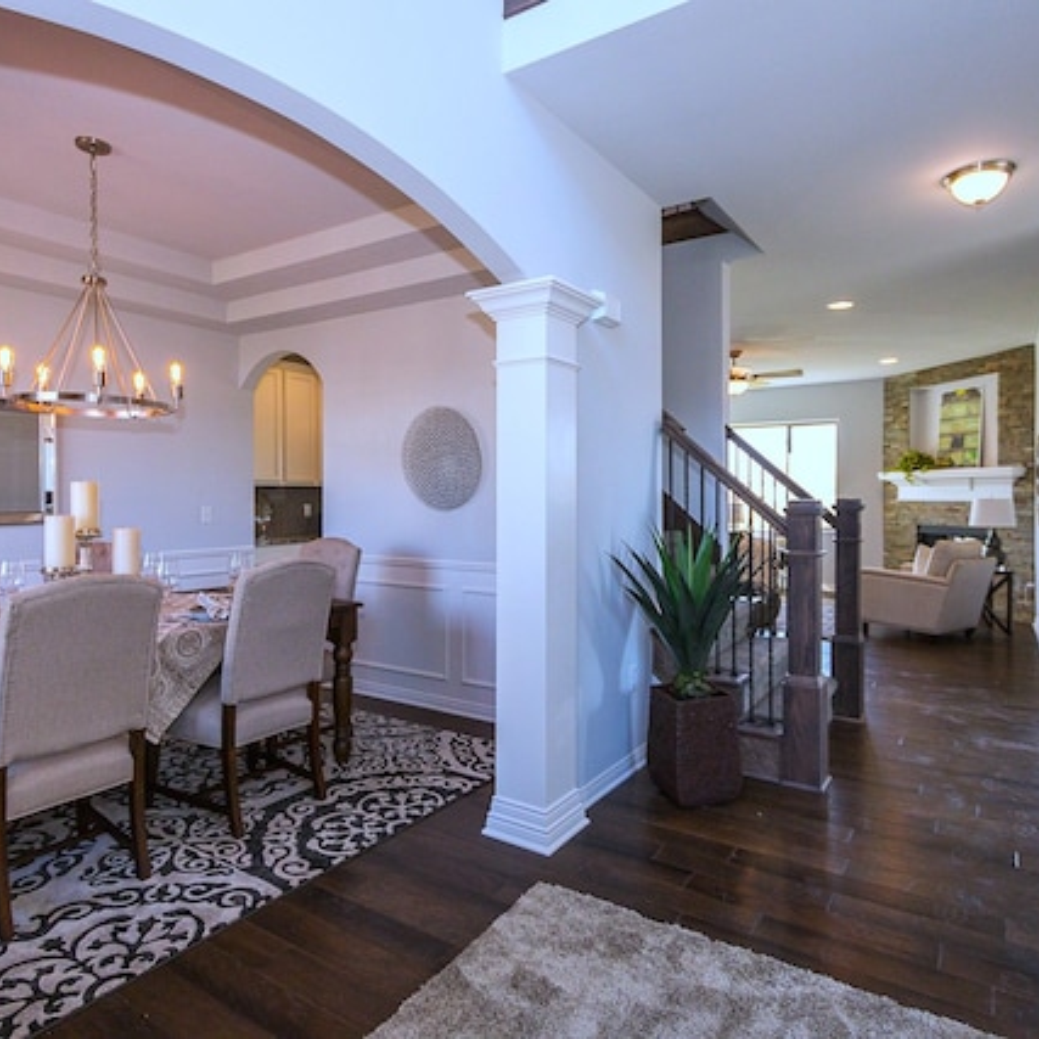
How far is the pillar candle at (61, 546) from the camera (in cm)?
278.3
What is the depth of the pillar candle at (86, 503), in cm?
311.3
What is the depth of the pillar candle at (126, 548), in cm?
300.0
